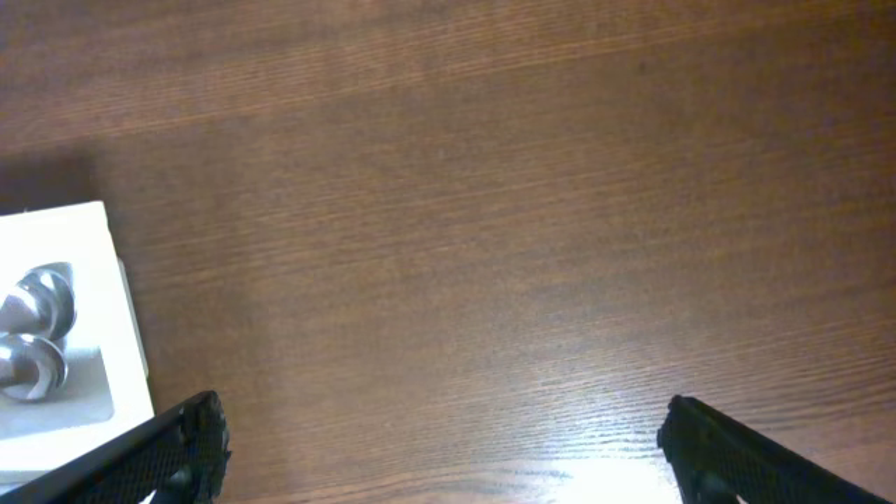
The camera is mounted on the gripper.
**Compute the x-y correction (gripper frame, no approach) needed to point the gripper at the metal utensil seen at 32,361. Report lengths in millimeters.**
Go 231 mm to the left and 90 mm down.

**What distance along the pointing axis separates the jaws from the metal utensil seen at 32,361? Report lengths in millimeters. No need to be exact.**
Looks like 130 mm.

